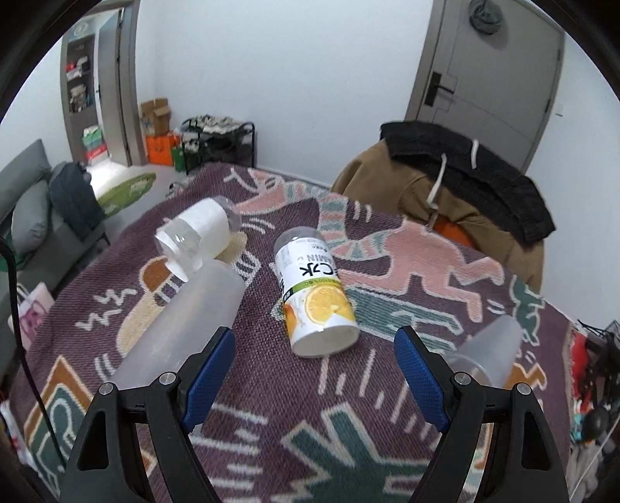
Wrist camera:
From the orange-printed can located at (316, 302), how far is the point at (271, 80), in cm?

167.2 cm

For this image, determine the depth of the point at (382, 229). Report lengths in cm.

33.0 cm

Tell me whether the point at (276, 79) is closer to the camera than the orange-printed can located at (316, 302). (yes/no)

no

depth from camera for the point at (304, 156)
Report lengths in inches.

62.3 in

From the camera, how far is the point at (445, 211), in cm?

48.5 cm

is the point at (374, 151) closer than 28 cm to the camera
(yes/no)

no

